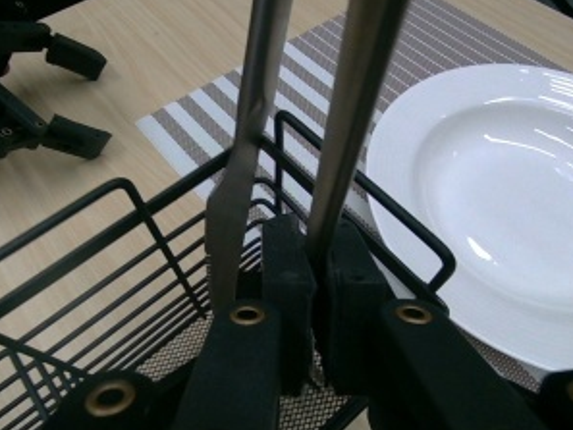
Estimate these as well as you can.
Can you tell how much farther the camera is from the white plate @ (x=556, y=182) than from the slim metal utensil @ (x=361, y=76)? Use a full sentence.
The depth of the white plate @ (x=556, y=182) exceeds that of the slim metal utensil @ (x=361, y=76) by 9.0 inches.
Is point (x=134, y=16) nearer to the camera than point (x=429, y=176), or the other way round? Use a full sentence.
Looking at point (x=429, y=176) and point (x=134, y=16), the camera sits closer to point (x=429, y=176).
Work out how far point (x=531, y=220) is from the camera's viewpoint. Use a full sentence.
The photo places point (x=531, y=220) at a depth of 10.5 inches.
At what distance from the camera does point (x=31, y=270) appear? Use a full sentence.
The depth of point (x=31, y=270) is 9.8 inches.
